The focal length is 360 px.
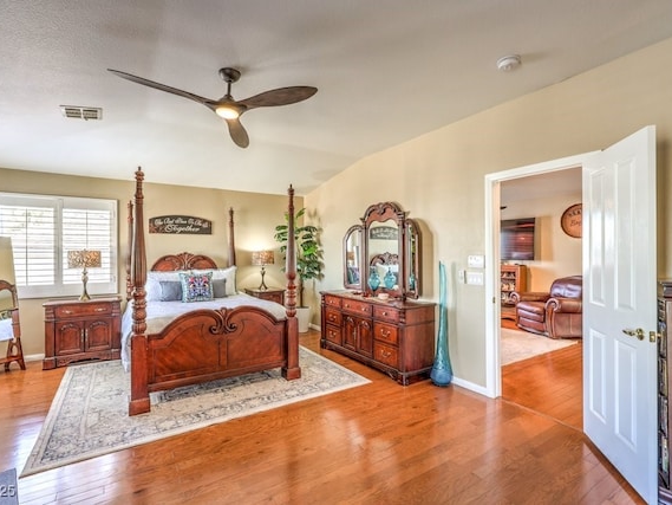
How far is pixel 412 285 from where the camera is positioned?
4.21 m

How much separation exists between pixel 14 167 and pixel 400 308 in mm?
5096

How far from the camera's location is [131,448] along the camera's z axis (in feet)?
8.32

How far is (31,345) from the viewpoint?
180 inches

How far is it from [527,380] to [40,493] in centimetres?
427

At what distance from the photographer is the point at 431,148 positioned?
412 centimetres

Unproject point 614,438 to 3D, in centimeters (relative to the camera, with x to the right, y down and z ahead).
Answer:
(183, 122, 240)

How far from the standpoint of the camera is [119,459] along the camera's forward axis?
2.41m

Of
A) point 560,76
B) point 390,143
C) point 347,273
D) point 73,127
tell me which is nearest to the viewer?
point 560,76

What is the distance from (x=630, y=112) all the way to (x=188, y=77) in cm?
323

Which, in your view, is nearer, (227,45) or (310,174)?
(227,45)

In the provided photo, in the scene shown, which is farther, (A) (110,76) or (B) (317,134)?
(B) (317,134)

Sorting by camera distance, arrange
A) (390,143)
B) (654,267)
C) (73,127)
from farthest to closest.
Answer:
(390,143) > (73,127) > (654,267)

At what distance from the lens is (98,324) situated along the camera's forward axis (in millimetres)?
4513

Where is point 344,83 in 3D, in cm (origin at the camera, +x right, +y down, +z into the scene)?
(6, -138, 290)

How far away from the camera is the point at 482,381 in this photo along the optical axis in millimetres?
3595

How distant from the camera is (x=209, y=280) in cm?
498

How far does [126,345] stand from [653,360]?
13.6 ft

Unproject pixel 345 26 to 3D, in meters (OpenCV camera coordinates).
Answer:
(0.06, -1.38, 2.18)

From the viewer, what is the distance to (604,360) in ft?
8.36

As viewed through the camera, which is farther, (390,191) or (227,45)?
(390,191)

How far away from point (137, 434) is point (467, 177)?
3.78 meters

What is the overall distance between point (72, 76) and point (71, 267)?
279 centimetres
